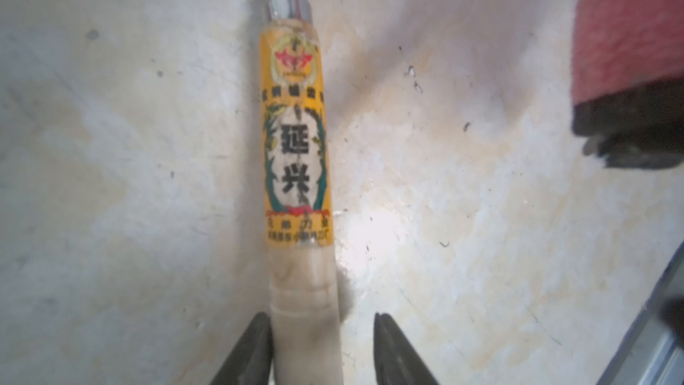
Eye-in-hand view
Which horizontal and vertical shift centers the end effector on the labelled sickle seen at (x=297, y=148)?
The sideways and vertical offset from the gripper's axis to the labelled sickle seen at (x=297, y=148) is 0.2 inches left and 2.3 inches up.

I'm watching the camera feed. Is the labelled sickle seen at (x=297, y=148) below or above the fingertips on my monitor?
In the shot, the labelled sickle seen at (x=297, y=148) is above the fingertips.

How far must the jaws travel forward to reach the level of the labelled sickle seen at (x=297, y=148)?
Along the tool axis, the labelled sickle seen at (x=297, y=148) sits beyond the tool tip by 0.5 inches.

